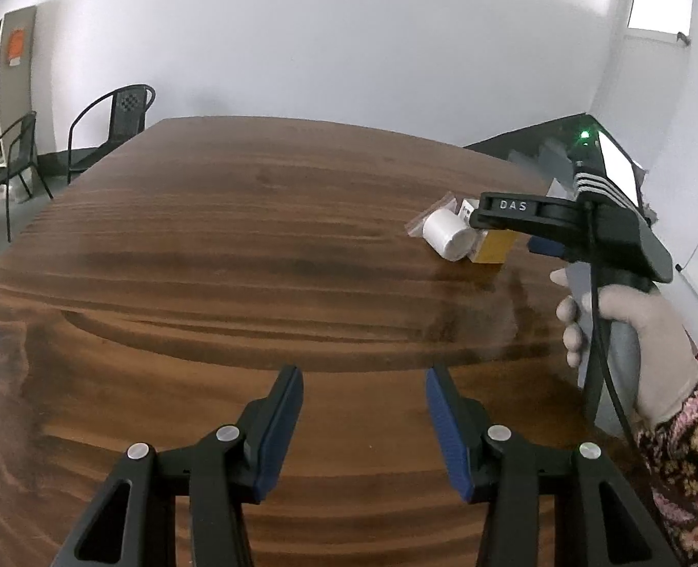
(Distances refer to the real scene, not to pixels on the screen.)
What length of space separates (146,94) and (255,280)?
184.5cm

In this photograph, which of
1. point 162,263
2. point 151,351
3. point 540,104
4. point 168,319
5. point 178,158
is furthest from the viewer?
point 540,104

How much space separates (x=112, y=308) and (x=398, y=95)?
1.80 meters

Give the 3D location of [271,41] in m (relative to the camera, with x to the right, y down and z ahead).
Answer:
(-0.447, -1.339, 1.336)

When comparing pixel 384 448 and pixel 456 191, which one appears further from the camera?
pixel 456 191

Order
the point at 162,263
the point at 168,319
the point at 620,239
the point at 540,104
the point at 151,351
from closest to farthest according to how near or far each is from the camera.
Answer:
the point at 620,239 < the point at 151,351 < the point at 168,319 < the point at 162,263 < the point at 540,104

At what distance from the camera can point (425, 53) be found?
4.468 ft

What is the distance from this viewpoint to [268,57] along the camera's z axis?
139.9 centimetres

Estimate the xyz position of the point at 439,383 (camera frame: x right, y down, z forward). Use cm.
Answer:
(3.0, 3.4, 10.0)

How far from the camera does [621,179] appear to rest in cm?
13.7

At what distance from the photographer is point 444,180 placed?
0.46 meters

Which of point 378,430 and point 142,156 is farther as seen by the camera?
point 142,156

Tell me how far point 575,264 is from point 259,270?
23.3 cm

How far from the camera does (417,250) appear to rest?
29.0cm

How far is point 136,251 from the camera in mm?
230

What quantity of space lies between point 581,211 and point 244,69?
6.258 feet

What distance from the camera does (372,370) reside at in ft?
0.60

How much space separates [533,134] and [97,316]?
7.231ft

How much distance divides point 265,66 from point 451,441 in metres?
1.93

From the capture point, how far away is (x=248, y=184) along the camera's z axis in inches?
13.58

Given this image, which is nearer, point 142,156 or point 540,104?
point 142,156

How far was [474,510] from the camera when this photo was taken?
0.400 feet

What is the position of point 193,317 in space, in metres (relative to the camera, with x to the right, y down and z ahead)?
(-0.104, 0.022, 0.191)
